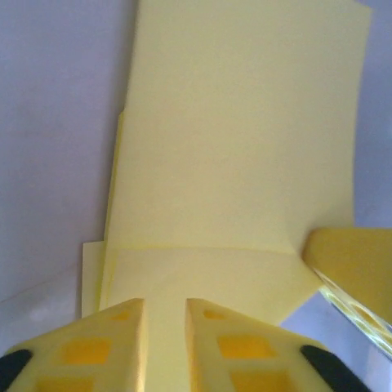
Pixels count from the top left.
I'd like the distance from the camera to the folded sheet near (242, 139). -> 14 cm
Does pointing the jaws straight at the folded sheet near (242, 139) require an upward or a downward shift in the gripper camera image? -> Up
